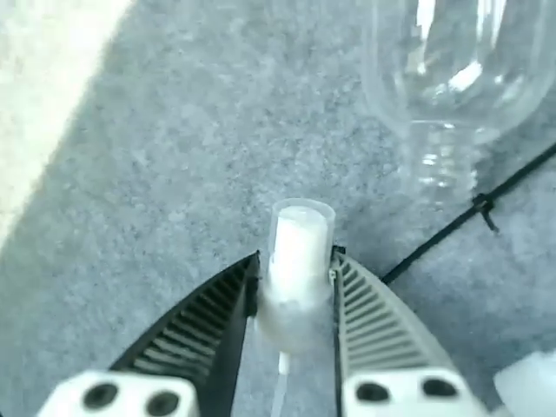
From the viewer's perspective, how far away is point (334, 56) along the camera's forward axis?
0.117m

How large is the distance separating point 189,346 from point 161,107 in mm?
92

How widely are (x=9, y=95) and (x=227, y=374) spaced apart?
0.529 ft

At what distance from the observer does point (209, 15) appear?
4.98 inches

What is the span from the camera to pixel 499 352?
0.133 m

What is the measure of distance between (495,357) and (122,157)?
0.522ft

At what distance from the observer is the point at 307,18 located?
0.380 ft

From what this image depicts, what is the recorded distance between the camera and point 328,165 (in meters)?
0.131

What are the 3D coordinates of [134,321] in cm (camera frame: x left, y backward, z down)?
(7.3, -20.0, 5.8)

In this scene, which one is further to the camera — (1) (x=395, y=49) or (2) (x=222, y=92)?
(2) (x=222, y=92)

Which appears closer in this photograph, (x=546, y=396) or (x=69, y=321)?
(x=546, y=396)

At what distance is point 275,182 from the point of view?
0.461 ft

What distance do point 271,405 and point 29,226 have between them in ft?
0.498

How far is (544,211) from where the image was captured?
0.112m

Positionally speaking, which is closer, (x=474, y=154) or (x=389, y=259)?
(x=474, y=154)

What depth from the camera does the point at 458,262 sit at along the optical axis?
0.415 feet

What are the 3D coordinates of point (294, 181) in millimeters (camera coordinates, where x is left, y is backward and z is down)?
(-6, -137, -9)
